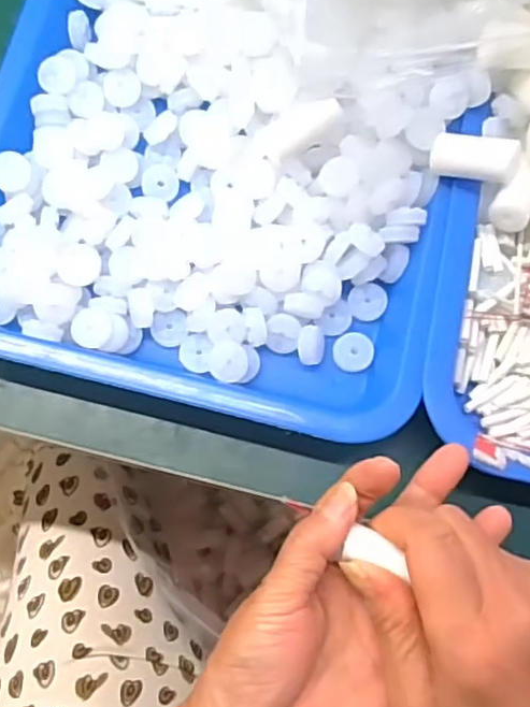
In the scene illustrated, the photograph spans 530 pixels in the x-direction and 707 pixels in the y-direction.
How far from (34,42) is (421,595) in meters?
0.358

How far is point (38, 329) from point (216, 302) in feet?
0.307

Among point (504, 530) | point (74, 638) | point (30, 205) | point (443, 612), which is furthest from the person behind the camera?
point (74, 638)

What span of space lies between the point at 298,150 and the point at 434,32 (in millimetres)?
88

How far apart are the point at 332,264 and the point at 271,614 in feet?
0.610

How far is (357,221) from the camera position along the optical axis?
1.200 feet

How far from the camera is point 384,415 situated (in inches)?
13.31

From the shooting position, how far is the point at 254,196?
0.379m

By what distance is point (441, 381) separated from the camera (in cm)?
34.4

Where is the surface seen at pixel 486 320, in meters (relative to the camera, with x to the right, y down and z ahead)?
(0.116, -0.016, 0.370)

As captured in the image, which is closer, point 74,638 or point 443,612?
point 443,612

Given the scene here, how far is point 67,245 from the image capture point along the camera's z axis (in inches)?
14.29

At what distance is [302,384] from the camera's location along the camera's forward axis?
0.364 metres

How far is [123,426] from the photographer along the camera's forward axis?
35.5 cm

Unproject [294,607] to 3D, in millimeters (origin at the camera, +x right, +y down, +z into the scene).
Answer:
(11, 102, 263)

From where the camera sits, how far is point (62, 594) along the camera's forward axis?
49.4cm

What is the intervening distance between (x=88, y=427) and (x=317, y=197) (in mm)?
174

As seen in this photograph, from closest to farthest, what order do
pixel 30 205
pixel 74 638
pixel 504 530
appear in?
pixel 504 530 → pixel 30 205 → pixel 74 638

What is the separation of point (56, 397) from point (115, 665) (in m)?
0.231

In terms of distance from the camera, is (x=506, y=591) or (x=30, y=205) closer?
(x=506, y=591)

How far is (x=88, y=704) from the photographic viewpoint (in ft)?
1.468

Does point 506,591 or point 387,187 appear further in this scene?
point 387,187

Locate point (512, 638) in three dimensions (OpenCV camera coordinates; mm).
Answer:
(88, 102, 241)
